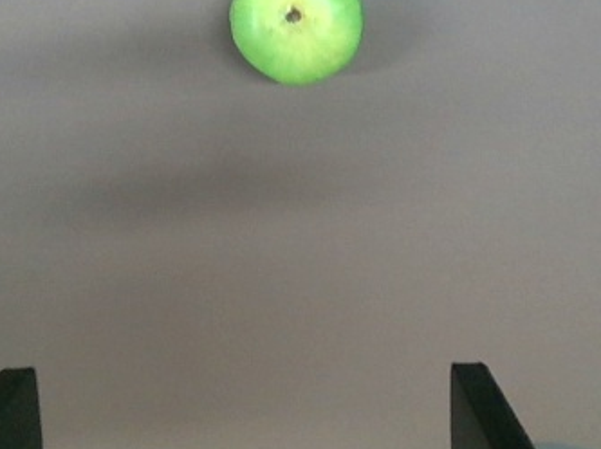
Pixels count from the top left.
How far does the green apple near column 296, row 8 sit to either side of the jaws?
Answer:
right: 16 millimeters
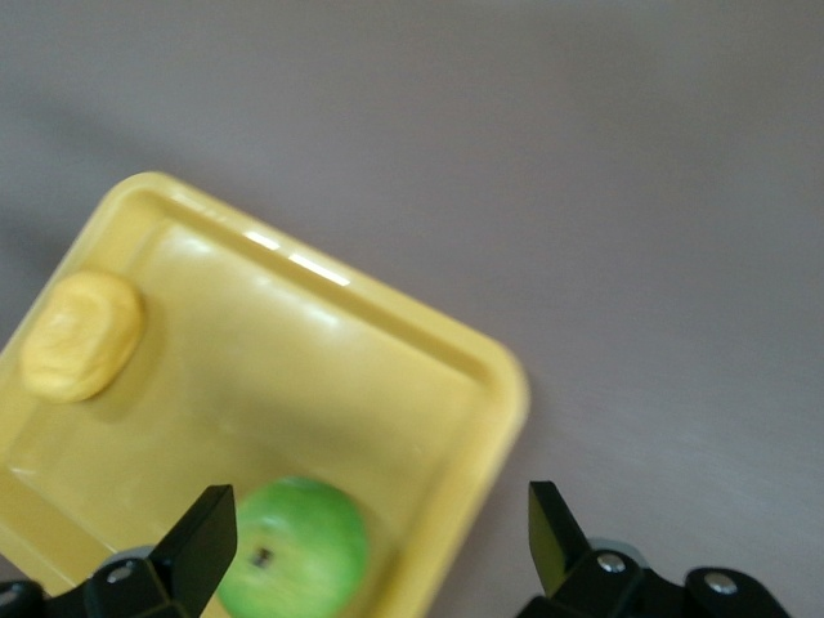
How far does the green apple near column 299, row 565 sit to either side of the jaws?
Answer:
left: 44 millimeters
